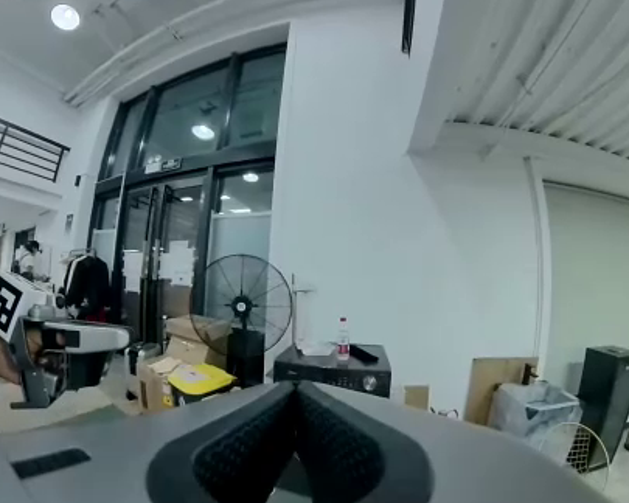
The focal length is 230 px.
At what distance from the camera does the surface at (250, 162) appear? Roughly is fine. Don't use digits.
Answer: eight feet
Does the bottle near (342, 339) fall at a range of less than 5 feet from the camera? Reply YES or NO.
Answer: YES
Determine whether the surface at (472, 146) is positioned at a distance of less than 3 feet from the camera. Reply YES or NO.
Answer: NO
What distance is the surface at (289, 277) from the camera at? Roughly is fine. Don't use digits.
Answer: six feet
Quick one: the surface at (323, 123) nearer the lens than the surface at (417, 238)? Reply YES or NO.
Answer: NO
From this vantage point, how far off is the surface at (201, 185)? Roughly is fine. Don't use digits.
Answer: nine feet
How far off is the surface at (323, 123) from the bottle near (342, 339)? Roughly is fine. Don't use digits.
Answer: six feet
Give me the range from the camera to the surface at (170, 370). Roughly is fine. Don't use digits.
Answer: five feet
